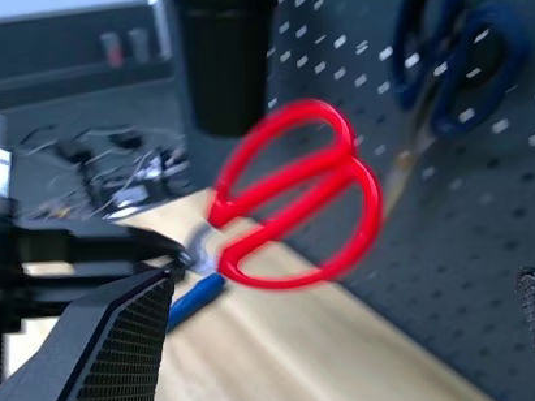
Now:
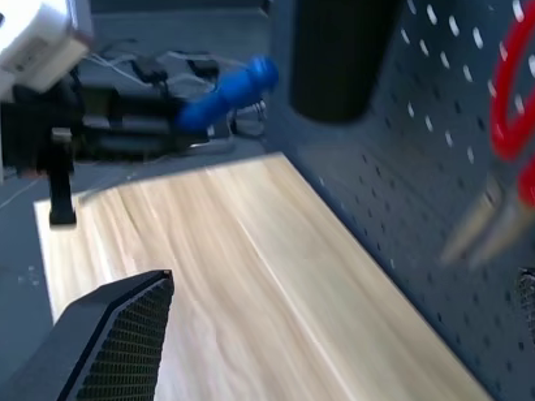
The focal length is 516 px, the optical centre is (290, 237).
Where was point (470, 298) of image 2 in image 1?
[390, 268]
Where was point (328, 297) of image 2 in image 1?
[268, 300]
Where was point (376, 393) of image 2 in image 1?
[325, 371]
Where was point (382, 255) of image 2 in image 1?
[311, 256]
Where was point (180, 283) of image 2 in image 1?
hidden
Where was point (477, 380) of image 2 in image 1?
[412, 342]
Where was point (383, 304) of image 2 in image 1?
[319, 295]
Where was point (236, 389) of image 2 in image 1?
[194, 394]
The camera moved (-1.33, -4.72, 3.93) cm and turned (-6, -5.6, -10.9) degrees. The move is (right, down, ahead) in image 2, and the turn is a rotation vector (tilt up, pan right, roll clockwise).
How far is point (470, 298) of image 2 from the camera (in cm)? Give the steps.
Match in image 1: (390, 268)
Lens distortion: small
With the camera's turn undone = (390, 268) rotated by (6, 5.6, 10.9) degrees = (440, 238)
Shift in y = 238 - 298 = -60 px
Pixels from centre = 238 - 237 = 1 px
Depth = (focal length * move down - pixels from centre * move ahead) / shift = (516 * (-4.72) - 1 * 3.93) / (-60) = (-2435.52 - 3.93) / (-60) = -2439.45 / (-60) = 40.7 cm
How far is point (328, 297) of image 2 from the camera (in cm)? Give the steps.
Match in image 1: (268, 300)
Lens distortion: small
With the camera's turn undone = (268, 300) rotated by (6, 5.6, 10.9) degrees = (312, 245)
Shift in y = 245 - 297 = -52 px
Pixels from centre = 245 - 237 = 8 px
Depth = (focal length * move down - pixels from centre * move ahead) / shift = (516 * (-4.72) - 8 * 3.93) / (-52) = (-2435.52 - 31.44) / (-52) = -2466.96 / (-52) = 47.4 cm
